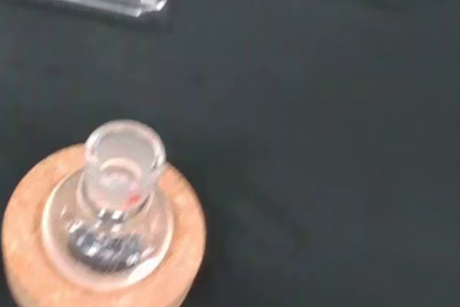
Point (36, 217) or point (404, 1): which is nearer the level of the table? The one that's lower is point (404, 1).
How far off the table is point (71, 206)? Relative to the table, the height of point (71, 206) is 4.6 centimeters.
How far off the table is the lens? The camera is 34.0 centimeters above the table.
